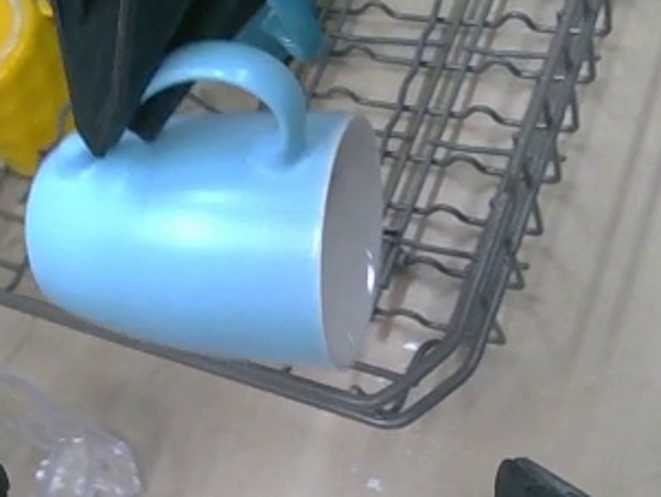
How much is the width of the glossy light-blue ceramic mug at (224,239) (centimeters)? I'd put it at 10.8 cm.
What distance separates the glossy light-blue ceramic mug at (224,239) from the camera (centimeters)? Approximately 24.2 cm.
